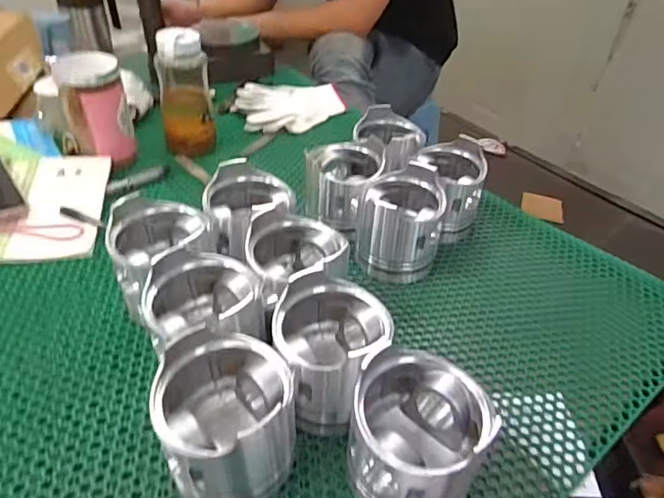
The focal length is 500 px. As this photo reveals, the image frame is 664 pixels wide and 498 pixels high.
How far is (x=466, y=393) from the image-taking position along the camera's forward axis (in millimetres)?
391

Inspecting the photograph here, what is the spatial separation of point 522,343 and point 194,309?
1.152ft

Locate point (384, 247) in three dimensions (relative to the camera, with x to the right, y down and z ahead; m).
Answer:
(0.064, -0.001, 0.605)

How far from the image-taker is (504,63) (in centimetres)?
220.3

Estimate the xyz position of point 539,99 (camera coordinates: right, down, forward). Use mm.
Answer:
(875, -627, 2067)

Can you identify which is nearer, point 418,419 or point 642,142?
point 418,419

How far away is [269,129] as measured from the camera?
2.867 feet

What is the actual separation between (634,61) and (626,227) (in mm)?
559

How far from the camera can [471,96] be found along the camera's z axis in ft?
7.914

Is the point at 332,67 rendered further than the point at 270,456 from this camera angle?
Yes

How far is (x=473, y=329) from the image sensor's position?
0.555 m

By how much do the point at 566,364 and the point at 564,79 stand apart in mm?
1745

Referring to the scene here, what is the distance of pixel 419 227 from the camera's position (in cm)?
57.2

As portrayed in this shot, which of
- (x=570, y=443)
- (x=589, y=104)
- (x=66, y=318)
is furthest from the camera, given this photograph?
(x=589, y=104)

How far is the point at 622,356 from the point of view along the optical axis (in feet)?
1.731

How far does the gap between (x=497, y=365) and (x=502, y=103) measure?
2.017 meters

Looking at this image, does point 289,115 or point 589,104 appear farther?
point 589,104

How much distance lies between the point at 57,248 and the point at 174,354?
12.67 inches

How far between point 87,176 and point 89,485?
44.8 cm

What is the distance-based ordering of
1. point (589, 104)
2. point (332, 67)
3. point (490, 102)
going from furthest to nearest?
point (490, 102)
point (589, 104)
point (332, 67)

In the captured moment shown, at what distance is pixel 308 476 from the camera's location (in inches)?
16.49

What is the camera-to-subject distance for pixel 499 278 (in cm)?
61.8

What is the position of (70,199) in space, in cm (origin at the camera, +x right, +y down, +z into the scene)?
(-34.4, -6.5, 67.3)
